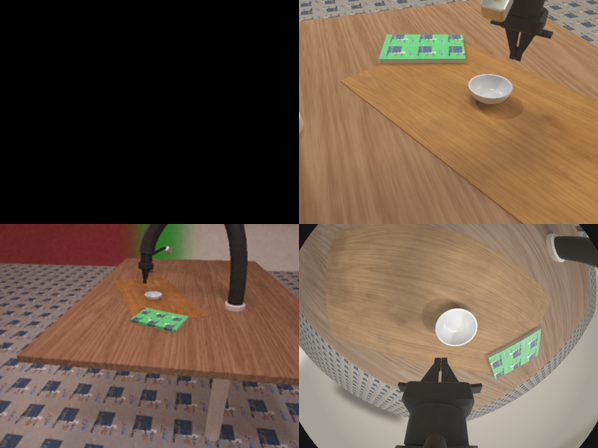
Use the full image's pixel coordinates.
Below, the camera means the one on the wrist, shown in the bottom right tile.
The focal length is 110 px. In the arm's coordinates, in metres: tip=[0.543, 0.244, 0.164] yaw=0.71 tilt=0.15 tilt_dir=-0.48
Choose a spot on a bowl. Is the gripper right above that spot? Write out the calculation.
Bowl: pixel (456, 326)
Where the gripper would land: (440, 335)
Error right in the picture ≈ 0.035 m
Error up in the picture ≈ 0.022 m
Picture right, in the arm's axes = (cos(yaw), sin(yaw)) = (cos(0.71), sin(0.71)) = (0.758, 0.652)
Picture up, in the arm's axes = (-sin(yaw), cos(yaw)) = (-0.652, 0.758)
Move = error right * picture right + error up * picture up = 0.035 * (0.758, 0.652) + 0.022 * (-0.652, 0.758) = (0.012, 0.039) m
Target = tip + move = (0.543, 0.244) + (0.012, 0.039) = (0.555, 0.283) m
Distance to move = sqrt(0.012^2 + 0.039^2) = 0.041 m
Lined up (within 0.02 m)? 0.041 >= 0.02, so no
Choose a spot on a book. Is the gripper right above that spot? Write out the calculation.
Book: pixel (514, 353)
Where the gripper would land: (440, 335)
Error right in the picture ≈ 0.229 m
Error up in the picture ≈ -0.069 m
Picture right, in the arm's axes = (cos(yaw), sin(yaw)) = (cos(0.71), sin(0.71)) = (0.758, 0.652)
Picture up, in the arm's axes = (-sin(yaw), cos(yaw)) = (-0.652, 0.758)
Move = error right * picture right + error up * picture up = 0.229 * (0.758, 0.652) + (-0.069) * (-0.652, 0.758) = (0.219, 0.097) m
Target = tip + move = (0.543, 0.244) + (0.219, 0.097) = (0.762, 0.341) m
Distance to move = sqrt(0.219^2 + 0.097^2) = 0.240 m
Lined up (within 0.02 m)? 0.240 >= 0.02, so no
